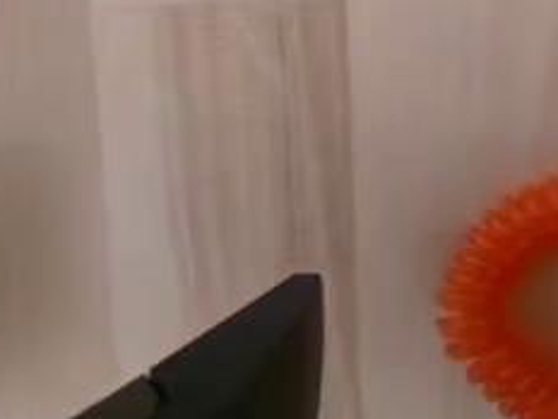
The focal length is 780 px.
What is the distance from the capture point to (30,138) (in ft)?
0.464

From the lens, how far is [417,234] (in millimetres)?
114

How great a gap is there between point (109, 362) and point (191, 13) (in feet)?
0.199

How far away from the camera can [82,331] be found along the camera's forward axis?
0.143 m

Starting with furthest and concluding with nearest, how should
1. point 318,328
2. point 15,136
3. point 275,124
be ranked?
point 15,136
point 275,124
point 318,328

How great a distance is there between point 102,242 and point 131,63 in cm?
3.0

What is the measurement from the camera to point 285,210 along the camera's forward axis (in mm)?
123

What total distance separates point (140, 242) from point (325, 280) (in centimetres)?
3.3

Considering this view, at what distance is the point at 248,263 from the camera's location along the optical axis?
0.127 meters

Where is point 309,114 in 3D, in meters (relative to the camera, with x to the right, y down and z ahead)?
(0.005, -0.014, 0.118)

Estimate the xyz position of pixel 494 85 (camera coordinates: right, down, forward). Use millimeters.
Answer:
(30, -17, 105)

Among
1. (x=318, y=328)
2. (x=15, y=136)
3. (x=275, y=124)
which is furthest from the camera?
(x=15, y=136)

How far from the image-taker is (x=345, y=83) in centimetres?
11.5

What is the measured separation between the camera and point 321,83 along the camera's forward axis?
0.383ft

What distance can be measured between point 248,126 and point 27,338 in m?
0.058

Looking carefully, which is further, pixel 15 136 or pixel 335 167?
pixel 15 136

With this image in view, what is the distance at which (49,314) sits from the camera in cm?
14.6

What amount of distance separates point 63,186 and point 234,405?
78 millimetres

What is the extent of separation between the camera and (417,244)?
0.114 m

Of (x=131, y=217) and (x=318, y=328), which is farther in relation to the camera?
(x=131, y=217)

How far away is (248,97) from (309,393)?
48 mm

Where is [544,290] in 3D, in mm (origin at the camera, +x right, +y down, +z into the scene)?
(37, 11, 105)
